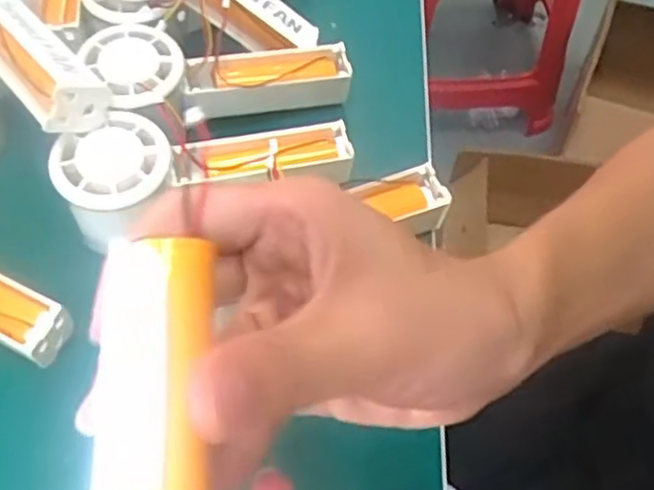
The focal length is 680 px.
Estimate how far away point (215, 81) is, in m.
0.37
